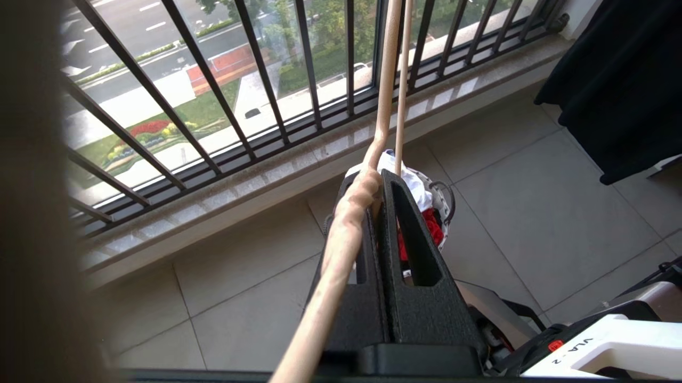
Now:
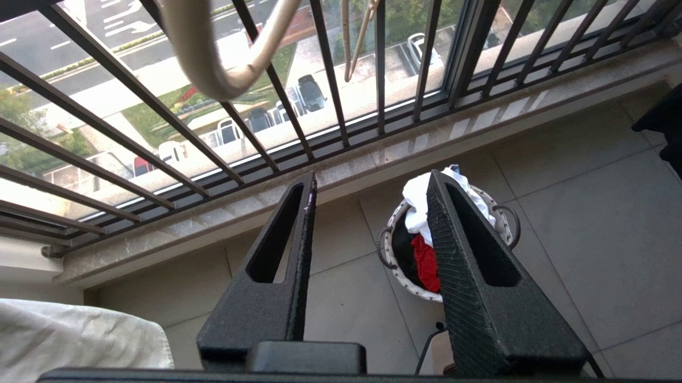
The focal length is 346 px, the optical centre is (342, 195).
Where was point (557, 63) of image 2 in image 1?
[468, 56]
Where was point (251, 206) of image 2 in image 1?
[195, 213]
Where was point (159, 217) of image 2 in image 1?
[97, 232]
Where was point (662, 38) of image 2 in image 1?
[551, 33]
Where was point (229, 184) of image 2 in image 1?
[171, 191]
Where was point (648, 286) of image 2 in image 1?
[575, 249]
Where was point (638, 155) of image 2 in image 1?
[550, 135]
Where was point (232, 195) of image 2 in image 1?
[173, 203]
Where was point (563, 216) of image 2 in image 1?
[496, 194]
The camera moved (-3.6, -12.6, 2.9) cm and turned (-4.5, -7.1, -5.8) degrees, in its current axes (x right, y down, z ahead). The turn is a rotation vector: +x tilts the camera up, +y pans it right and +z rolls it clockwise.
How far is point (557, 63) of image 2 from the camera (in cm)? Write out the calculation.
Same point in image 1: (468, 56)
Lens distortion: small
Without the rotation = (468, 56) rotated by (4.5, 7.1, 5.8) degrees = (541, 31)
Parallax in y = 31 - 63 = -32 px
Pixels from centre = 31 - 195 = -164 px
Depth = (focal length * move down - pixels from centre * move ahead) / parallax = (346 * (-12.6) - (-164) * 2.9) / (-32) = (-4359.6 - (-475.6)) / (-32) = -3884 / (-32) = 121.4 cm
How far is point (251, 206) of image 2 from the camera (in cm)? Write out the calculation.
Same point in image 1: (195, 213)
Lens distortion: small
Without the rotation = (195, 213) rotated by (4.5, 7.1, 5.8) degrees = (244, 173)
Parallax in y = 173 - 206 = -33 px
Pixels from centre = 173 - 195 = -22 px
Depth = (focal length * move down - pixels from centre * move ahead) / parallax = (346 * (-12.6) - (-22) * 2.9) / (-33) = (-4359.6 - (-63.8)) / (-33) = -4295.8 / (-33) = 130.2 cm
